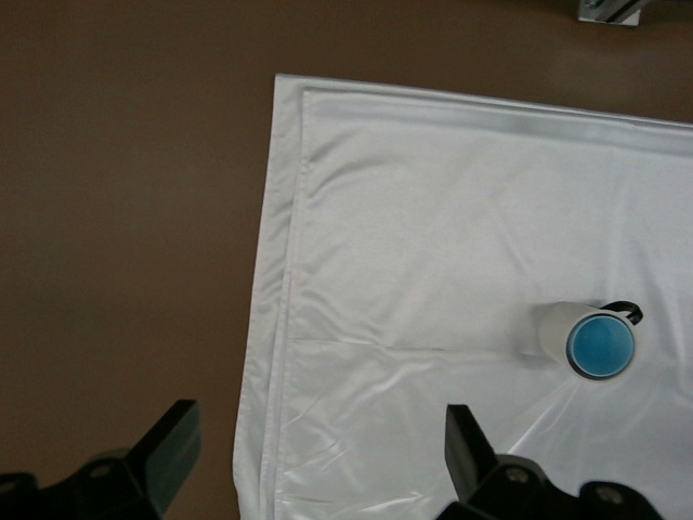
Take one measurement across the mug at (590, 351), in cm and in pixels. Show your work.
Actual size ≈ 9.1 cm
Edges: (590, 307), (590, 379)
Size in pixels = 379 - 307 = 72 px
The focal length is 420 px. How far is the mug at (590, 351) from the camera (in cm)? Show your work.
Depth = focal length * actual size / size in pixels = 420 * 9.1 / 72 = 53.1 cm
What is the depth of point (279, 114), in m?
0.588
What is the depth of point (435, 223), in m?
0.595
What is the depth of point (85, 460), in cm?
63.4
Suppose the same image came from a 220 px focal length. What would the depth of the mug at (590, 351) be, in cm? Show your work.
Depth = focal length * actual size / size in pixels = 220 * 9.1 / 72 = 27.8 cm
